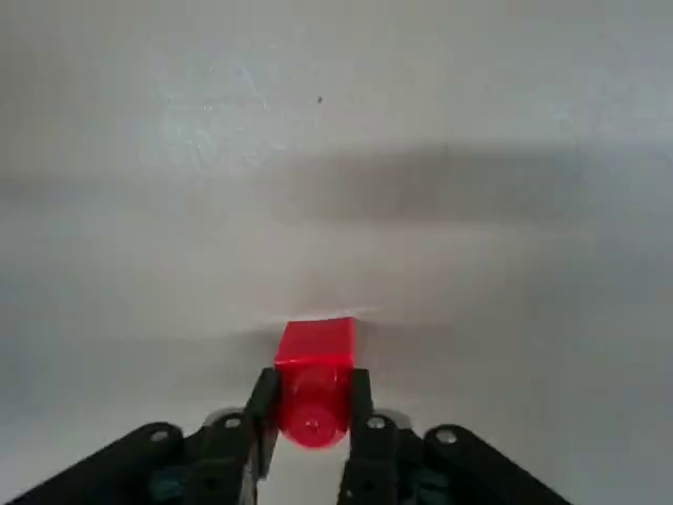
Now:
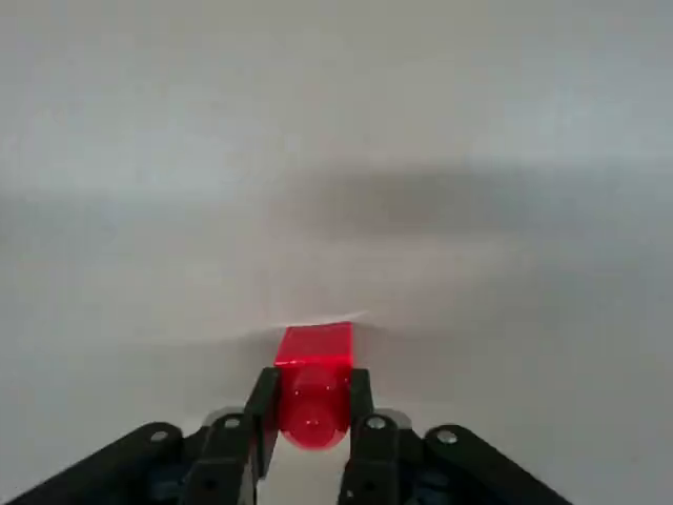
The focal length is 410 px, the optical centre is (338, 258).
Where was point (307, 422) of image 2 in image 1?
moved
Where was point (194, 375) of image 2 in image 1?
[466, 247]
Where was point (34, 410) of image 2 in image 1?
[283, 286]
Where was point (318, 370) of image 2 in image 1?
moved
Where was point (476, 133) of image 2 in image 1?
out of view
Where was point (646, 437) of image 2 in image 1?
out of view
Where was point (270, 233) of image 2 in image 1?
[579, 75]
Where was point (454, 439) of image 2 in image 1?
on the gripper
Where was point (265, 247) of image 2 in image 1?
[570, 94]
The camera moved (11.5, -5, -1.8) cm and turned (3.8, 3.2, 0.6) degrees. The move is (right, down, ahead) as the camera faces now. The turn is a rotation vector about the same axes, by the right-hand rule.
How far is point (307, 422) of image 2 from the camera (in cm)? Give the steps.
In image 1: it moved, so can't triangulate
Depth by eye ~ 14.1 cm
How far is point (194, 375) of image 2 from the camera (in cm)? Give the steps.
In image 1: (466, 247)
Lens distortion: small
Without the rotation = (466, 247) rotated by (-3.8, -3.2, -0.6) degrees = (441, 273)
Disparity in x = 441 - 194 = 247 px
Pixels from centre = 441 - 338 = 103 px
Depth = (focal length * move right - pixels from centre * move ahead) / disparity = (410 * 11.5 - 103 * (-1.8)) / 247 = (4715 - (-185.4)) / 247 = 4900.4 / 247 = 19.8 cm
